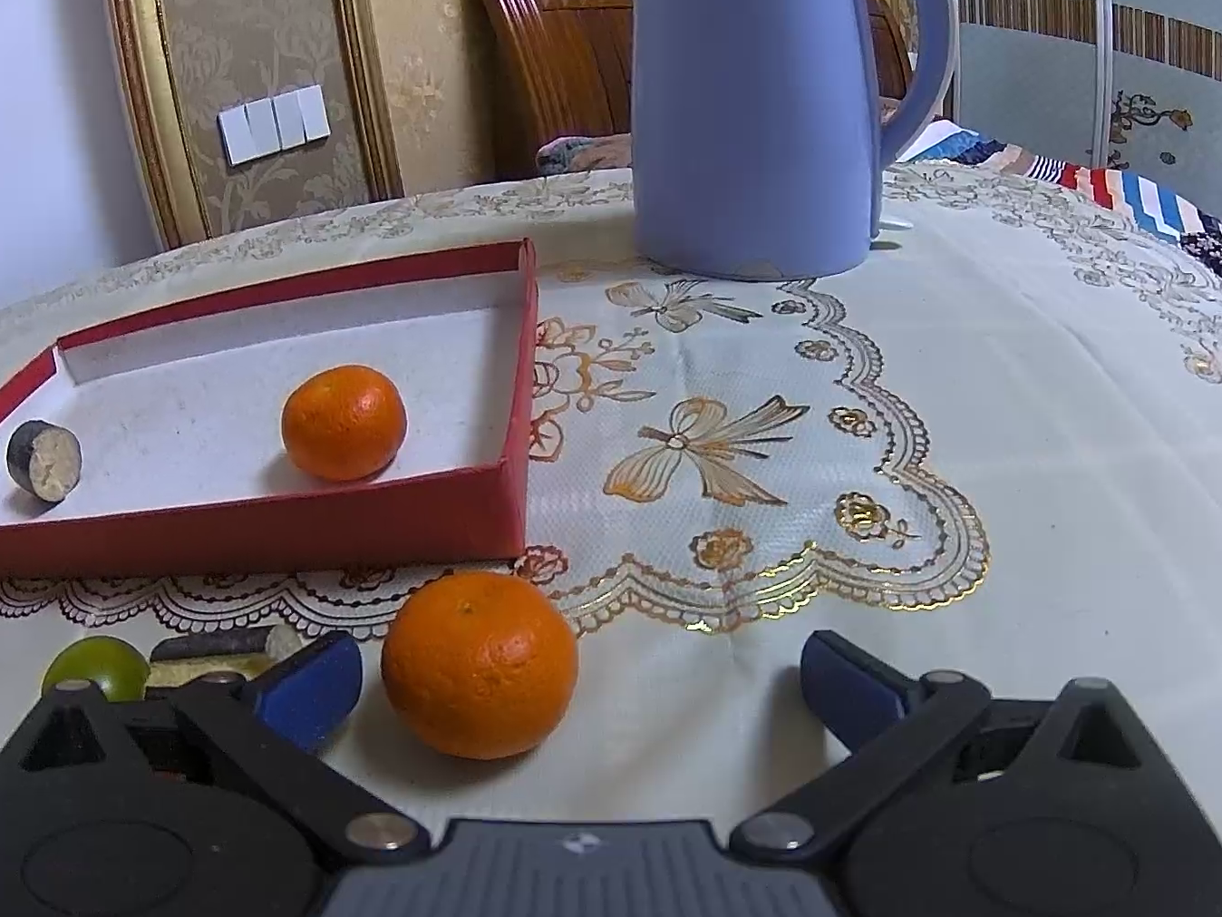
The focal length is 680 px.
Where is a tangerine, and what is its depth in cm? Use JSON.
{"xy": [480, 657], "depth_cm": 12.9}
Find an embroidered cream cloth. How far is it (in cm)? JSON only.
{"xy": [1023, 452], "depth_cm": 20.6}
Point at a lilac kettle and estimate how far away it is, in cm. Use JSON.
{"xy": [761, 145], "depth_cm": 31.4}
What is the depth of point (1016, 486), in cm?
19.2
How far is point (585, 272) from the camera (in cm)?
37.5
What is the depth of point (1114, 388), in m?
0.231
